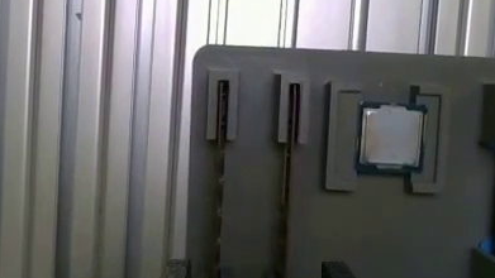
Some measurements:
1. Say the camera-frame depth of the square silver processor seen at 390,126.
261 millimeters
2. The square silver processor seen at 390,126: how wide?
33 millimeters
